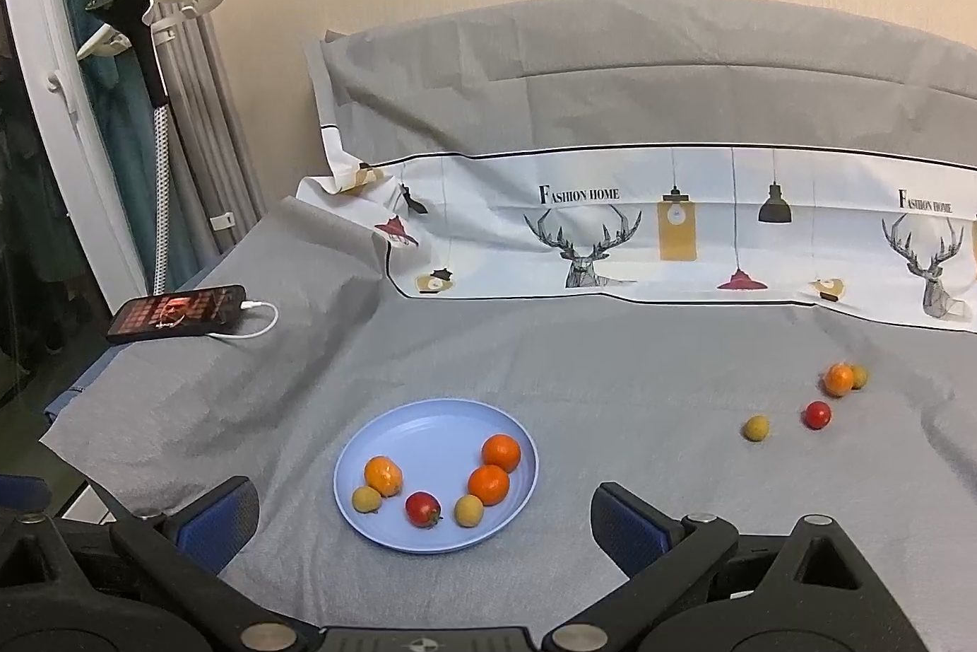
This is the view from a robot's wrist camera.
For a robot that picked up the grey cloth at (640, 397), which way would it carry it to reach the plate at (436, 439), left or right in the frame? left
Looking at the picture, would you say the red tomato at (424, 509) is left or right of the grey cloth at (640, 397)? left
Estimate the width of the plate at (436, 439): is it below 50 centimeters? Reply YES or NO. YES
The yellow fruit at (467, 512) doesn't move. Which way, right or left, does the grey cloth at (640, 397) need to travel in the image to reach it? left
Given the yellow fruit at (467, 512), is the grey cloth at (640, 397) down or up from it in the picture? up
